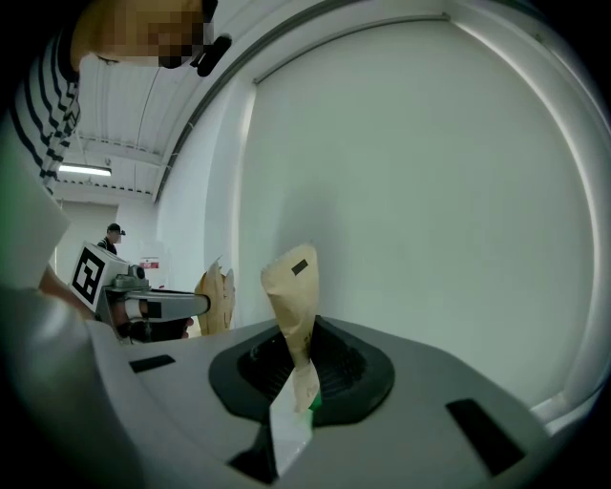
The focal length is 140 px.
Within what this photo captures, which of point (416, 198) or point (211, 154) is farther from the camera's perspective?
point (211, 154)

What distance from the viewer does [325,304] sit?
406 millimetres

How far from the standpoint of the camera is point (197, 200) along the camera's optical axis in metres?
0.62

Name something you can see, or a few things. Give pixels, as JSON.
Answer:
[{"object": "toothbrush", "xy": [307, 406]}]

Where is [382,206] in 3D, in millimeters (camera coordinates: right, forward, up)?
(196, 340, 95)

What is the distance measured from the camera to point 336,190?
1.336 ft

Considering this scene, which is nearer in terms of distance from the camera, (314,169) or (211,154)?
(314,169)

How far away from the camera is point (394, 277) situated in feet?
1.04

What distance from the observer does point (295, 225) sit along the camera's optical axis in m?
0.48

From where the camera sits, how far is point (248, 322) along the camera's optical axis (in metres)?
0.58

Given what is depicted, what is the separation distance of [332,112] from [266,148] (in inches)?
13.16

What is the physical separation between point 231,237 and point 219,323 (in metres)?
0.56

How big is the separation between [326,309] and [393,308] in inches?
7.26

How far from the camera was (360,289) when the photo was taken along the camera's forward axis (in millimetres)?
357

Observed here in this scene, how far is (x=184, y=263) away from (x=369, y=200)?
975mm

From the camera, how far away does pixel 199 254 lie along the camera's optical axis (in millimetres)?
556

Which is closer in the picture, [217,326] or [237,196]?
[217,326]

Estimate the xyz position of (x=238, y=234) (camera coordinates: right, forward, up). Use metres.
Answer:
(-0.325, 0.654, 0.045)
